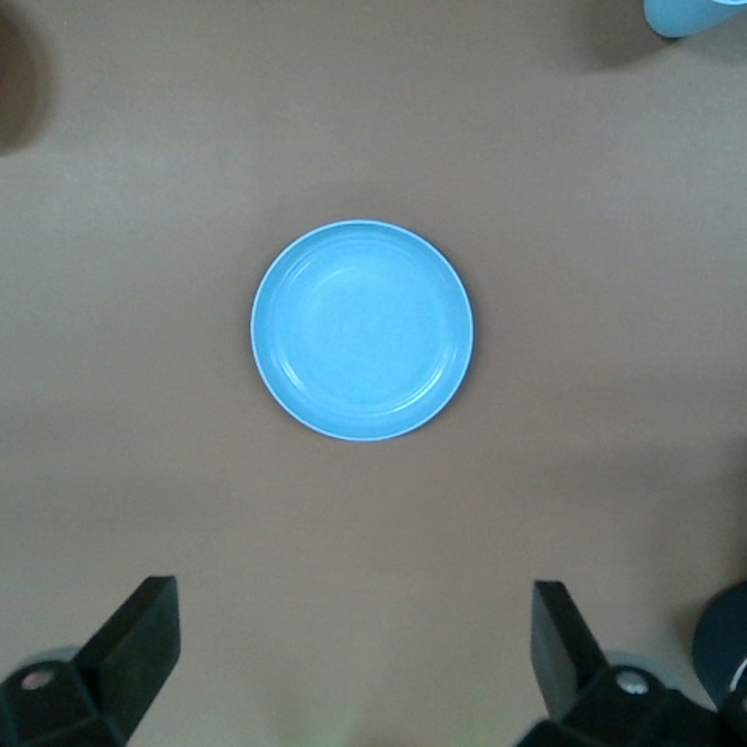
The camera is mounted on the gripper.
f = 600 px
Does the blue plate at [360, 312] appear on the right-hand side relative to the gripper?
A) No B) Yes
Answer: A
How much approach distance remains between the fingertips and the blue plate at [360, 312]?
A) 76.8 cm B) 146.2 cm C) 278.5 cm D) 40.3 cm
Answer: D
